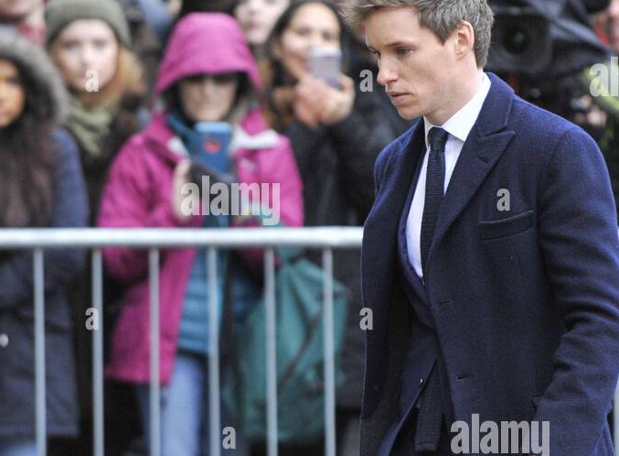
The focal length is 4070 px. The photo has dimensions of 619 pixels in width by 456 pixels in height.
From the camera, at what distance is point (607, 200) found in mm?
8357

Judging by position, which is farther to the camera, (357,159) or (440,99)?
(357,159)

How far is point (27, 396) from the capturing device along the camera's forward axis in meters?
12.6

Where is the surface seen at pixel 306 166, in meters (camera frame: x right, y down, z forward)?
(-0.01, -0.20, 13.38)

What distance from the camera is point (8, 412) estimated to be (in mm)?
12529

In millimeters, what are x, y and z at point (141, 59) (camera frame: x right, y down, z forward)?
(-607, -605, 14673)

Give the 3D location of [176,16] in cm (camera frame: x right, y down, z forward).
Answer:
(-49, -78, 1492)

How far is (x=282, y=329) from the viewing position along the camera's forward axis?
1260cm

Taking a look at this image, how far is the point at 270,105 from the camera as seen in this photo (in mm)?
13869

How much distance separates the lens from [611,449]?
8.68m

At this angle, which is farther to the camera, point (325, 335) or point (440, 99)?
point (325, 335)

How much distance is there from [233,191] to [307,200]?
20.0 inches

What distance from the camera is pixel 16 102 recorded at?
13.1m

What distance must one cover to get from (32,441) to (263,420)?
722 mm

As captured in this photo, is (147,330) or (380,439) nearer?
(380,439)

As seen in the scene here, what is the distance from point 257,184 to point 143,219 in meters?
0.40

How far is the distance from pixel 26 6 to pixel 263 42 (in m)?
0.86

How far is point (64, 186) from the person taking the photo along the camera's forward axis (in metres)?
13.0

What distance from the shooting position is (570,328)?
27.3 feet

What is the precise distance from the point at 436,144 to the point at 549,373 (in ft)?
1.82

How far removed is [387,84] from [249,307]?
4353 millimetres
